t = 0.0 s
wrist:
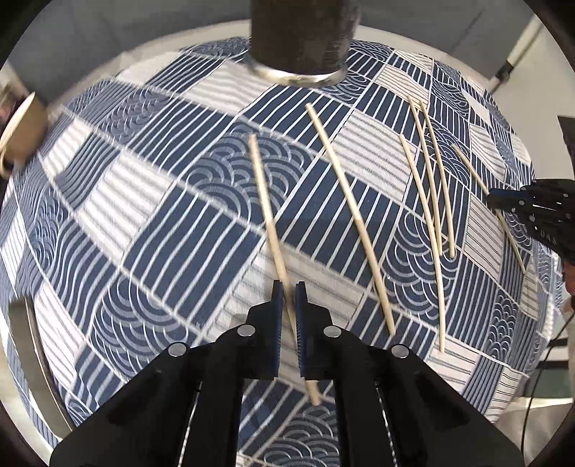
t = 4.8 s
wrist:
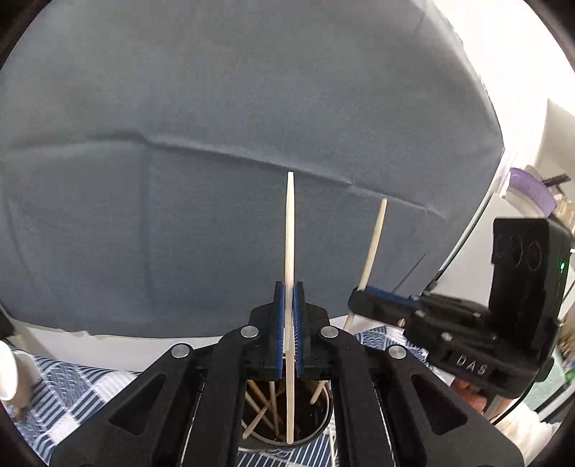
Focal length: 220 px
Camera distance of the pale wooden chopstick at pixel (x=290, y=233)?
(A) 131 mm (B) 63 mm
(A) 131 mm
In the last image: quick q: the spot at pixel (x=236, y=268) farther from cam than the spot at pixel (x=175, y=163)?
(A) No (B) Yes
(B) Yes
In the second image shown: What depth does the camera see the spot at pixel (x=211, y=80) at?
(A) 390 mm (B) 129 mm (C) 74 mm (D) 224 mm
(B) 129 mm
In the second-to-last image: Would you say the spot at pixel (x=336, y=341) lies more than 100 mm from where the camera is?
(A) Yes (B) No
(B) No
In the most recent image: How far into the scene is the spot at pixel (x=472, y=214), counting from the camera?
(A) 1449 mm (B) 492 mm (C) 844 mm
(B) 492 mm
